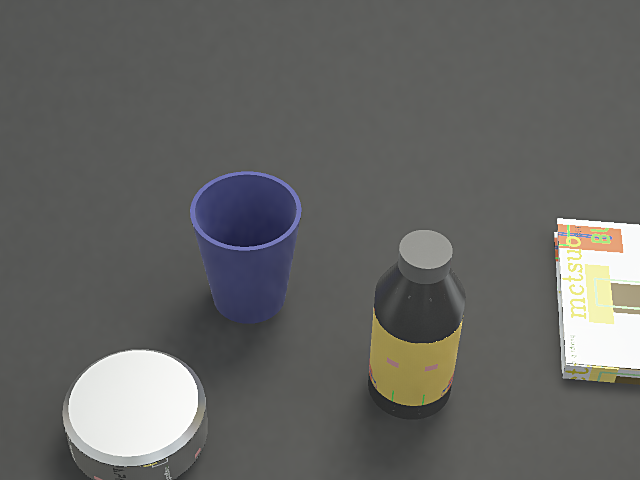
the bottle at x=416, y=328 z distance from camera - 0.676 m.
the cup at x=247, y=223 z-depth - 0.795 m.
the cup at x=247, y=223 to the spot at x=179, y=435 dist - 0.168 m.
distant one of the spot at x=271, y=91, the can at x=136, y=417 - The spot at x=271, y=91.
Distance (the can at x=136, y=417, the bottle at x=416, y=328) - 0.173 m.
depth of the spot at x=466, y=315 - 0.800 m.
